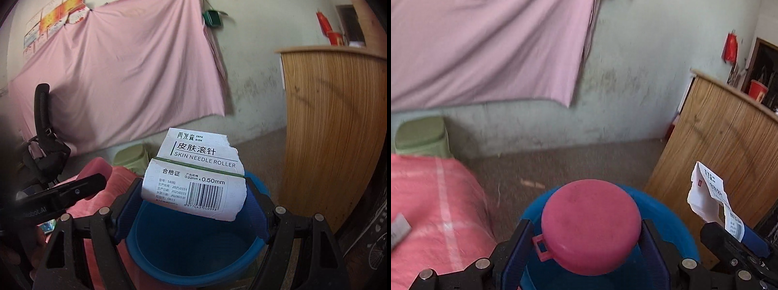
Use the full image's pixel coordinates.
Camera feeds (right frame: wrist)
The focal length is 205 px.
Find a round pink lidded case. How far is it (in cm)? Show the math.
Pixel: (590, 225)
Opposite edges: (543, 210), (636, 244)
Apparent span = sqrt((636 - 543)**2 + (244 - 210)**2) = 99 px
True span ~ 4.2 cm
Depth = focal length * true span / apparent span = 205 * 4.2 / 99 = 8.7 cm
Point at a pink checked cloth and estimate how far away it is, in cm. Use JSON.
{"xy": [426, 213], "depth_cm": 16.4}
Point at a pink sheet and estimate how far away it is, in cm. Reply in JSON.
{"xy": [459, 22], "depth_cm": 53.6}
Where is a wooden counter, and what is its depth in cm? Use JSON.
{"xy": [739, 142], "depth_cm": 42.0}
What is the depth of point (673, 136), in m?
0.595
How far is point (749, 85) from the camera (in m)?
2.261
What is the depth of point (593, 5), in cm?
72.9
